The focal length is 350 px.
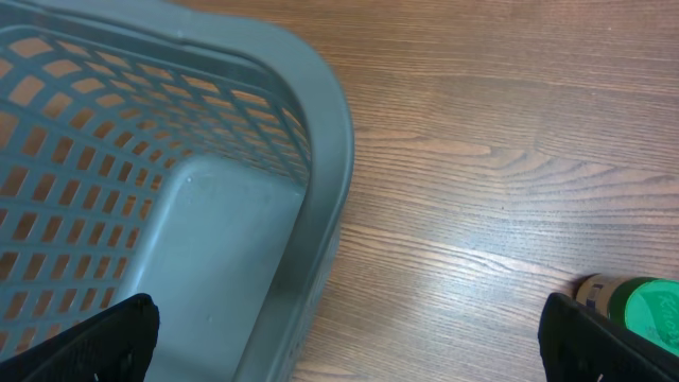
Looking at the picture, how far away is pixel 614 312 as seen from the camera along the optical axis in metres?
0.289

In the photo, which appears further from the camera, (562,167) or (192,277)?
(192,277)

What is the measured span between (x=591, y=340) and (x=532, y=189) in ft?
1.159

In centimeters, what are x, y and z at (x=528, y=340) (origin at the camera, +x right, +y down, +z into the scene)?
(19.8, 15.6, 36.1)

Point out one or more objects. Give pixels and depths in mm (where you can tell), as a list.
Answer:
- grey plastic mesh basket (324, 139)
- green lid (636, 309): 278 mm

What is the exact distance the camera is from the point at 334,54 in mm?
467

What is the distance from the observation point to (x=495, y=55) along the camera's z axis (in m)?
0.427

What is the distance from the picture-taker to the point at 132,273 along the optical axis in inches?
16.79

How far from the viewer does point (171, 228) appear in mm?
440

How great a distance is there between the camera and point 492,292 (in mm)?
376

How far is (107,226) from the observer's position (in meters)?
0.371

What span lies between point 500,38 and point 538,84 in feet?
0.249

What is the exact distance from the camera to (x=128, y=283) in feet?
1.399

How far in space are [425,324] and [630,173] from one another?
11.01 inches

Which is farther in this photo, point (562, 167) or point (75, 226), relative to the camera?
point (562, 167)

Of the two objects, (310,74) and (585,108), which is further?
(585,108)

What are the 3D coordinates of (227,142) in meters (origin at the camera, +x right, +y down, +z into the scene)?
(-0.115, -0.050, 0.349)

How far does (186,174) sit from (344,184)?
1.210 ft
